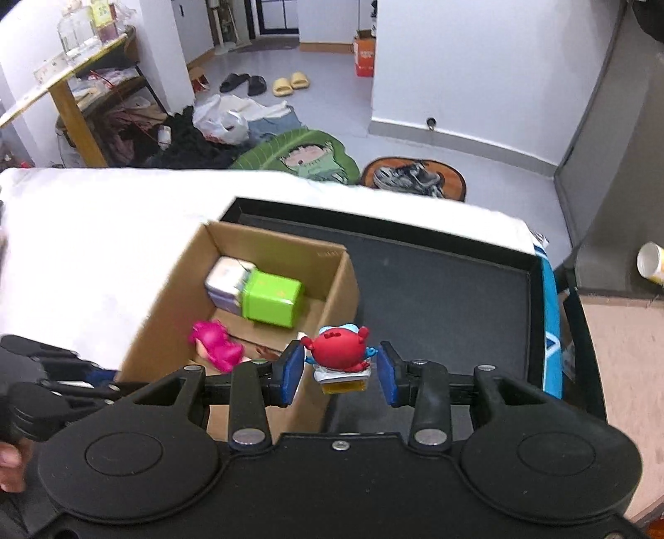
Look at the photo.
Where along the depth axis is the surface at [223, 365], counting from the camera? A rough figure will do. 281 mm.
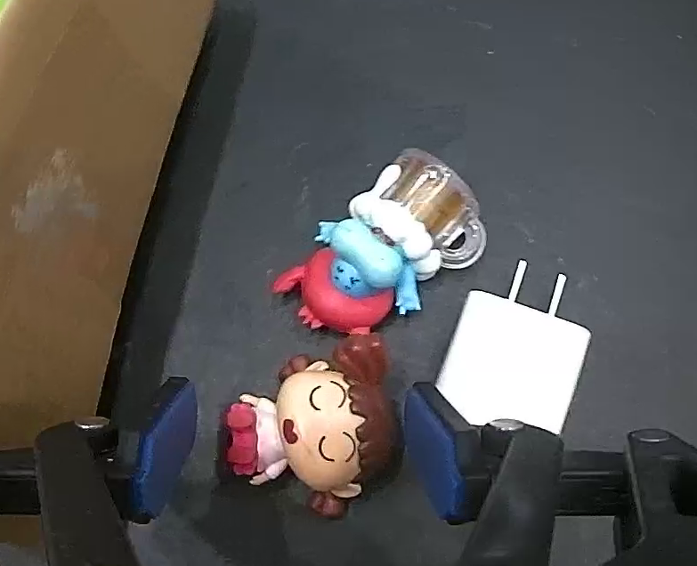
Where along the depth axis is the surface at [131, 48], counting from the camera? A rough figure will do. 163 mm.
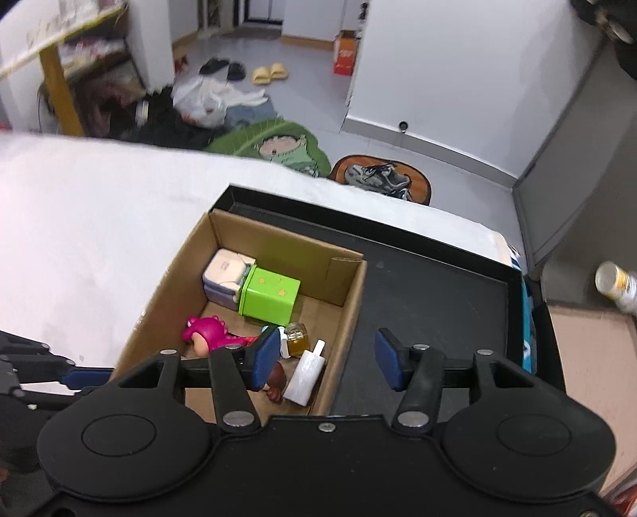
Where along the depth axis is the surface at [513, 294], counting from the camera? A rough figure will do. 347 mm.
